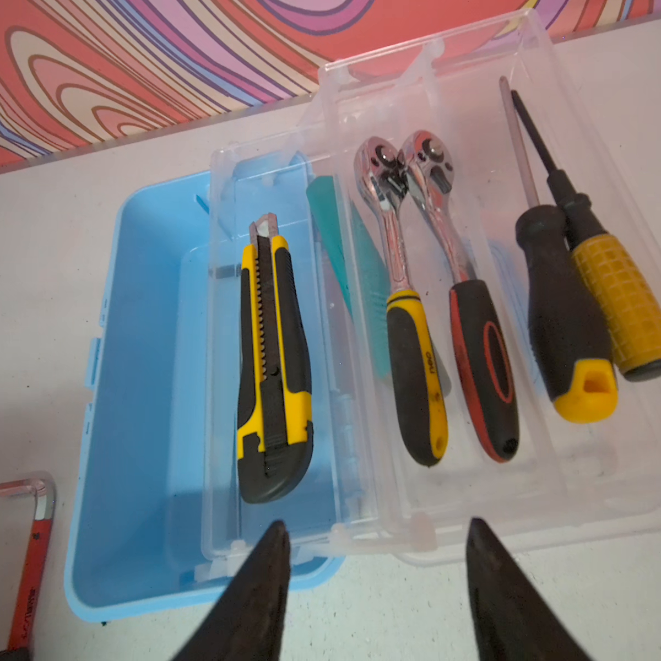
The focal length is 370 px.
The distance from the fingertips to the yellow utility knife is 12.2 cm.
